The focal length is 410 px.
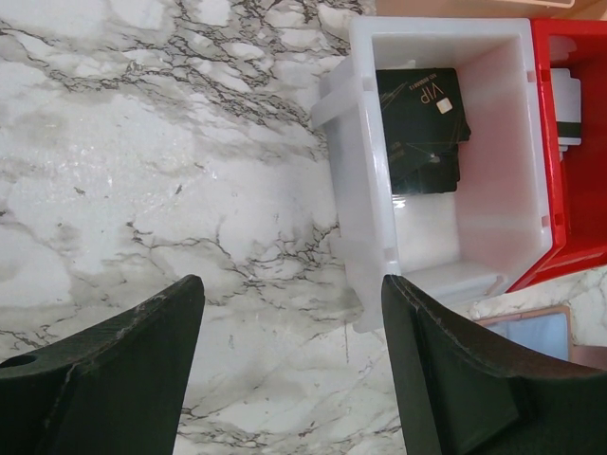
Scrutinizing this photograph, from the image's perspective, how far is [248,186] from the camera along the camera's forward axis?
0.890 ft

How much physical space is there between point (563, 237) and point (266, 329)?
7.88 inches

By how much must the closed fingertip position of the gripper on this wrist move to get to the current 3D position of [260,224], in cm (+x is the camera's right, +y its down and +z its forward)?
(-2.5, -2.3, 12.5)

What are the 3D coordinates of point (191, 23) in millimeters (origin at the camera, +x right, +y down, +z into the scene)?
(-70, -128, 258)

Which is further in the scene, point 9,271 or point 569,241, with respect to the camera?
point 569,241

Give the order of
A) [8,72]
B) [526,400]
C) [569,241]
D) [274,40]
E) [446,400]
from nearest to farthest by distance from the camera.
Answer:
[526,400]
[446,400]
[8,72]
[274,40]
[569,241]

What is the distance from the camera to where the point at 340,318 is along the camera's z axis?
0.964 feet

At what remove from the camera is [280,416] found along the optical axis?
0.282 m

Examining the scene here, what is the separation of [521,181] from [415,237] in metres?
0.083

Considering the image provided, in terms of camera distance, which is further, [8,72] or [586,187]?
[586,187]

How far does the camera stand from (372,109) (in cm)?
21.1

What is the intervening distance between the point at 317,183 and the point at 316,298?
0.080 m

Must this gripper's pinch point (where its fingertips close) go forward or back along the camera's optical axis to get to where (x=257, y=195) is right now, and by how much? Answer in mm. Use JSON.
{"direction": "forward", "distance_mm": 124}

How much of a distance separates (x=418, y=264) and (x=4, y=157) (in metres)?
0.273

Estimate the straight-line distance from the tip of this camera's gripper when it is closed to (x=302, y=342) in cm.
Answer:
14.9

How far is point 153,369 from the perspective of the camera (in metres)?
0.099

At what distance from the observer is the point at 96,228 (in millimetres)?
244

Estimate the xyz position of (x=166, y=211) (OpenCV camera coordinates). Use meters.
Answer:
(-0.085, -0.010, 0.256)

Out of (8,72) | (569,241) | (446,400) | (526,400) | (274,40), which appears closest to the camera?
(526,400)

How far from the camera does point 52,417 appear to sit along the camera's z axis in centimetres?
6.1

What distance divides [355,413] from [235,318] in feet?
0.385

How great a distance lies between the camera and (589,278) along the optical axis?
1.212ft

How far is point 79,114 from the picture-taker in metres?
0.240

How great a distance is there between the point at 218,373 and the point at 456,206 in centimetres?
21.3

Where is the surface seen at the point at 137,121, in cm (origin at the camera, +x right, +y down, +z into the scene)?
(-10.0, -6.4, 25.0)

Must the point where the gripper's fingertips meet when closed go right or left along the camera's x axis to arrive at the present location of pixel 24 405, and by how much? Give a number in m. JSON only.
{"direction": "left", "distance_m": 0.034}

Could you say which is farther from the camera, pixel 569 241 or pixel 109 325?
pixel 569 241
